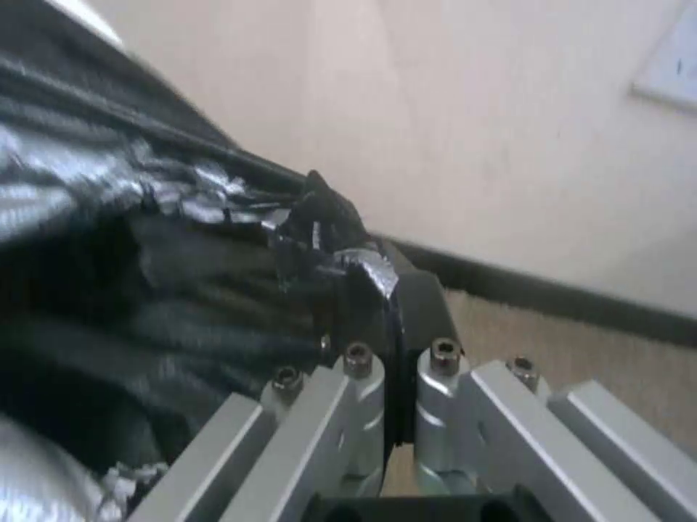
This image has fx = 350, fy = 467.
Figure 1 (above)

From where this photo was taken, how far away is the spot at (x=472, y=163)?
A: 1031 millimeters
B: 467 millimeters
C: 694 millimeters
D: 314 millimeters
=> B: 467 millimeters
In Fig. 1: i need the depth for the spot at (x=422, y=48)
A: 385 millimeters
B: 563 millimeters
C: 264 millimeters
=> A: 385 millimeters
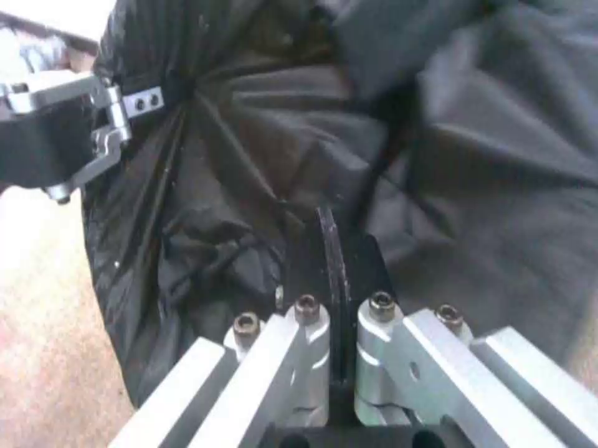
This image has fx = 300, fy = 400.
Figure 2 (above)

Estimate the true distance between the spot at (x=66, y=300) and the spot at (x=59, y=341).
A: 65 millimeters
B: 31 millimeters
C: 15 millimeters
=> A: 65 millimeters
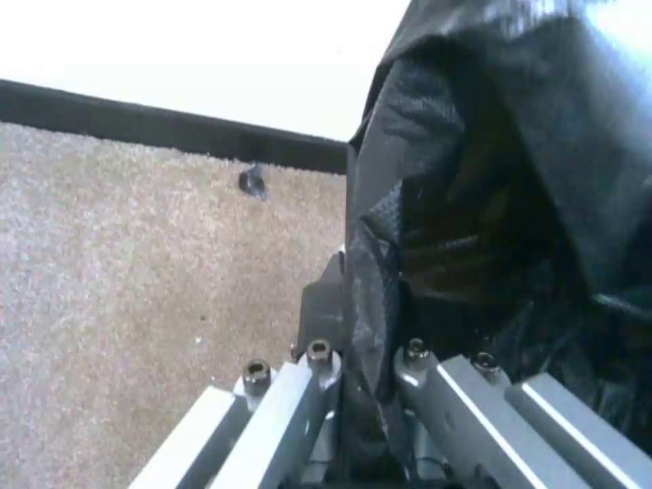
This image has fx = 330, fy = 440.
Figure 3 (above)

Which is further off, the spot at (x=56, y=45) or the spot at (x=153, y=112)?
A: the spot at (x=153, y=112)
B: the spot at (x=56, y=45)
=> A: the spot at (x=153, y=112)
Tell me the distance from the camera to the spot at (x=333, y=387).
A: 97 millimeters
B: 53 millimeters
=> A: 97 millimeters
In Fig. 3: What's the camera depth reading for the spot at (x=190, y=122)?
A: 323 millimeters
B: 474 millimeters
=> B: 474 millimeters
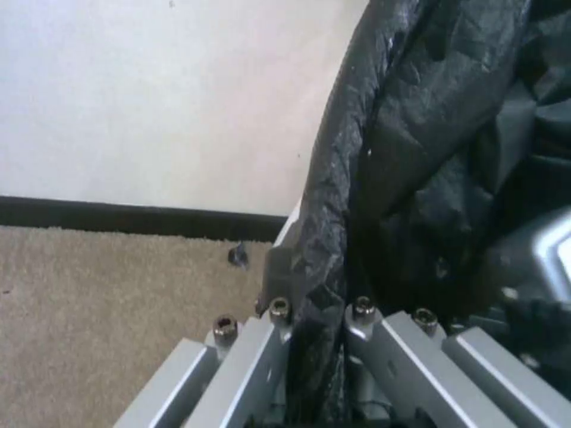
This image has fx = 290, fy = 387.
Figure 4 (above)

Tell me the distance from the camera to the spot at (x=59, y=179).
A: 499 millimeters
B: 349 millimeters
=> A: 499 millimeters
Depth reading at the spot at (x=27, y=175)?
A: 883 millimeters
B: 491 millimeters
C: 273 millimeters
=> B: 491 millimeters
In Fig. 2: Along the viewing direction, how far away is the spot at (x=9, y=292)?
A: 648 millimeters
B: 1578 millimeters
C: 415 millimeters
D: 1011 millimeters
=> A: 648 millimeters
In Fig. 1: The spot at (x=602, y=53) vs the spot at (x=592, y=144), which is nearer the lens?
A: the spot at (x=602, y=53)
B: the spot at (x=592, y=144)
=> A: the spot at (x=602, y=53)
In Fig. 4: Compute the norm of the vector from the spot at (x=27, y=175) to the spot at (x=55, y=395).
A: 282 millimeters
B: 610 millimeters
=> A: 282 millimeters
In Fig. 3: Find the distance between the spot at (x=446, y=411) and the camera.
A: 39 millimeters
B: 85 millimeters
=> B: 85 millimeters
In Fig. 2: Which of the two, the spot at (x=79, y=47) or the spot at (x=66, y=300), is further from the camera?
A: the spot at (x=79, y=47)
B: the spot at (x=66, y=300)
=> A: the spot at (x=79, y=47)
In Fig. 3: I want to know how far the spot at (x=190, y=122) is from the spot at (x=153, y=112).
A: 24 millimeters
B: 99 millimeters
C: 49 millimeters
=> C: 49 millimeters
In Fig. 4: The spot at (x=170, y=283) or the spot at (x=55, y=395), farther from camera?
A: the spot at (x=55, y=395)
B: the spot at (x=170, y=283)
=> B: the spot at (x=170, y=283)
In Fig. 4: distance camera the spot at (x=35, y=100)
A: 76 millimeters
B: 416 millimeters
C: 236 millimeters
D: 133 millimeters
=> B: 416 millimeters
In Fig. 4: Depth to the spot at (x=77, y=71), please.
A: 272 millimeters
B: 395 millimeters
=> B: 395 millimeters
